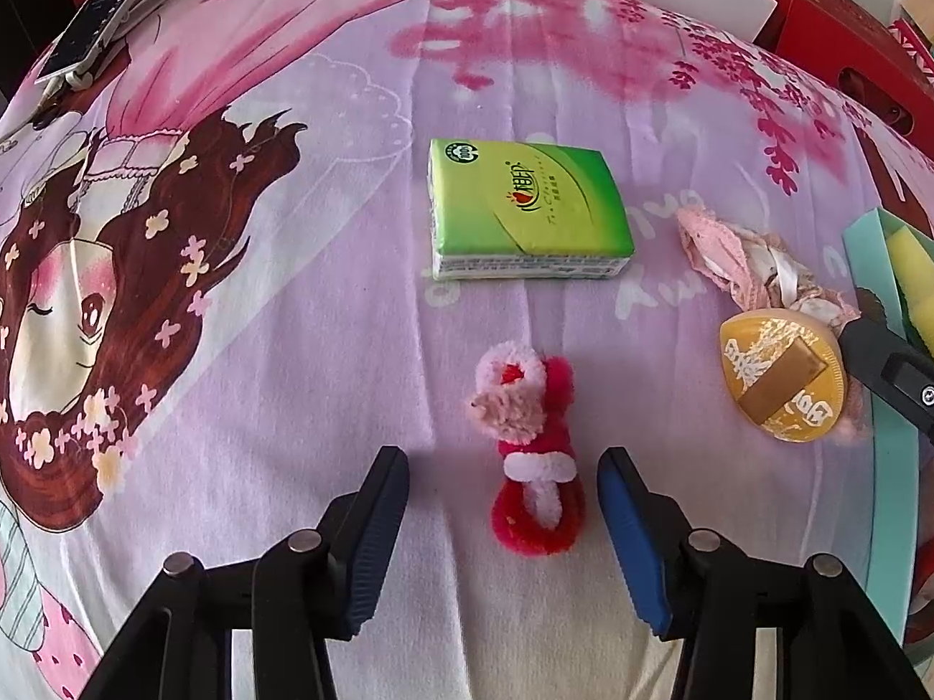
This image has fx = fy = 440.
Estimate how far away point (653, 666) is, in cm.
11.2
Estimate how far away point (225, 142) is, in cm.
15.1
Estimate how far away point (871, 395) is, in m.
0.157
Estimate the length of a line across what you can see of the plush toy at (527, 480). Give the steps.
Physical size ≈ 5.9 cm
Endpoints: (515, 342), (535, 555)
Apparent size = sqrt((535 - 515)^2 + (555 - 342)^2) = 214 px
